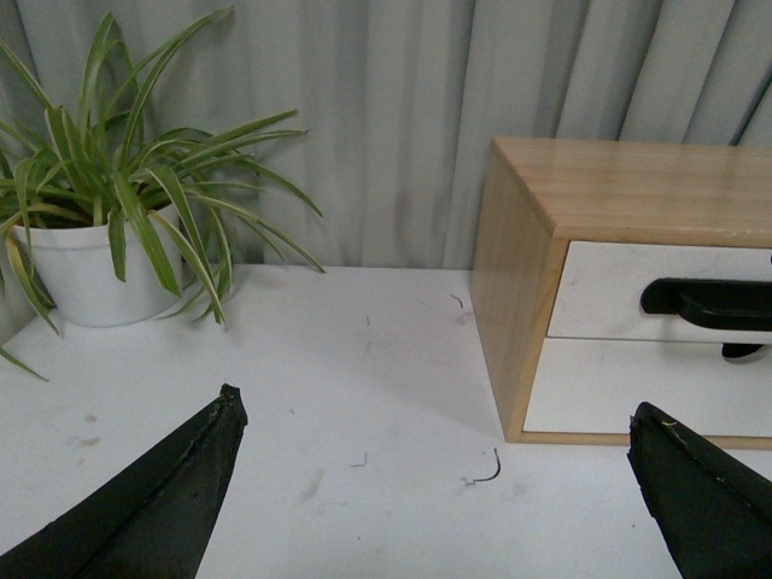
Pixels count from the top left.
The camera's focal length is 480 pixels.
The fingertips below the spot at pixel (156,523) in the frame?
no

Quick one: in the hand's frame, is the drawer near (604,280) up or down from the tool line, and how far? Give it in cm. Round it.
down 9

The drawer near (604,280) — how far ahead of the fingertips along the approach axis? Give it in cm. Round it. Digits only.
22

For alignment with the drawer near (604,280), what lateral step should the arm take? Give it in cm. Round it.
right 15

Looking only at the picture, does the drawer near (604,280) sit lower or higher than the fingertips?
higher

